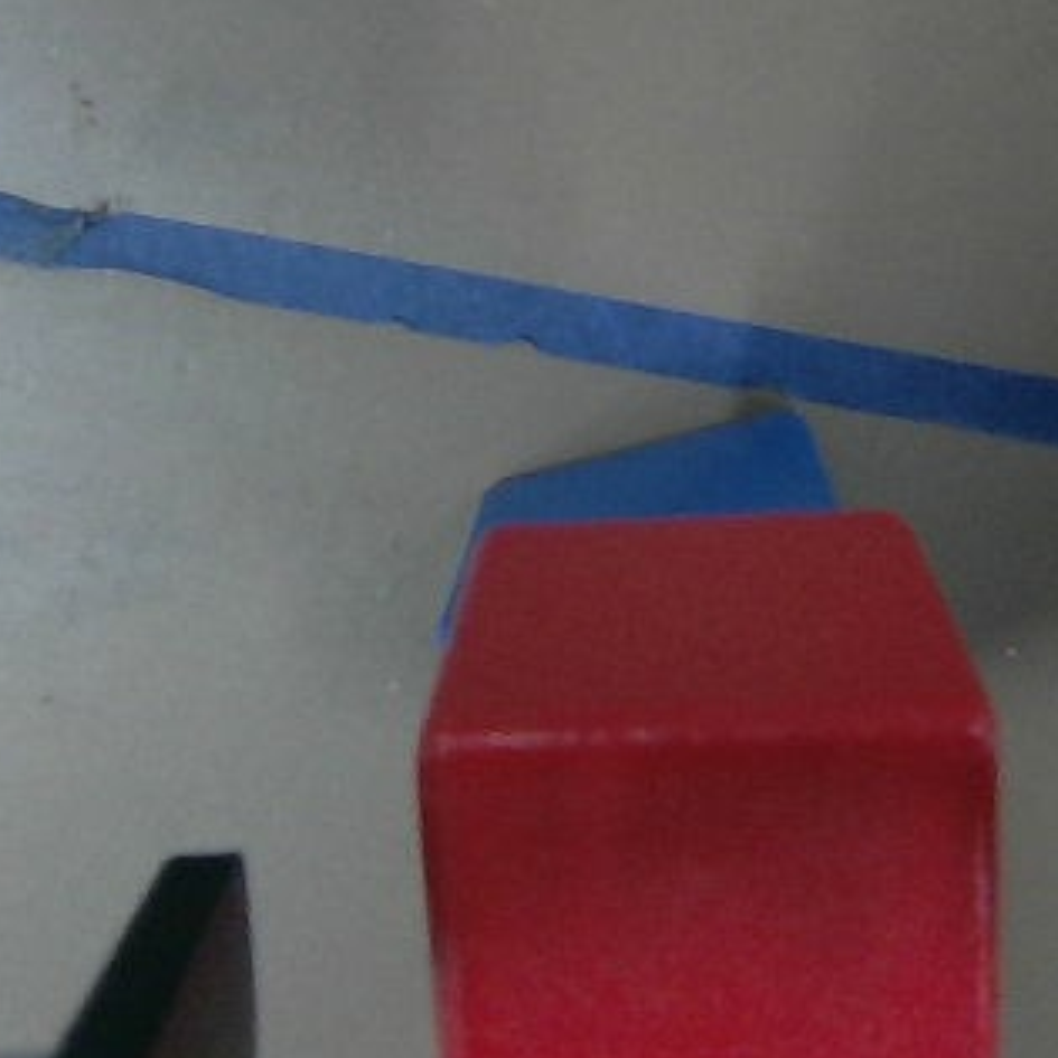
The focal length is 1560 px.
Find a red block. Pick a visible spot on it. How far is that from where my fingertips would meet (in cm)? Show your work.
Where the fingertips would meet: at (712, 878), depth: about 16.0 cm
Red block: at (707, 750), depth: about 12.8 cm
Forward = object depth - fingertip depth = 12.8 - 16.0 = -3.2 cm
Right of the fingertips: about -0.3 cm
Down from the fingertips: about -2.2 cm
Distance = sqrt(forward^2 + right^2 + down^2) = sqrt((-3.2)^2 + (-0.3)^2 + (-2.2)^2) = 3.9 cm
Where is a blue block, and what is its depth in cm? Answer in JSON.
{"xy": [760, 465], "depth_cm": 20.5}
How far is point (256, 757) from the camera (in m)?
0.239
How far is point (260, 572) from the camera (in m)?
0.232
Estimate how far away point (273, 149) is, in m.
0.218
